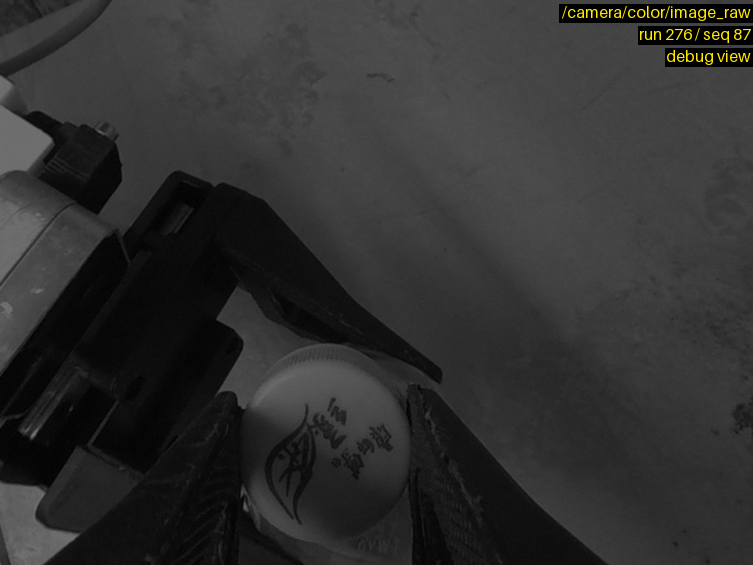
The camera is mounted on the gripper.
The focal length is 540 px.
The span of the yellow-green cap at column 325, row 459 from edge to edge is three centimetres.
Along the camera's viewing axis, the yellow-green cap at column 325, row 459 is nine centimetres out.
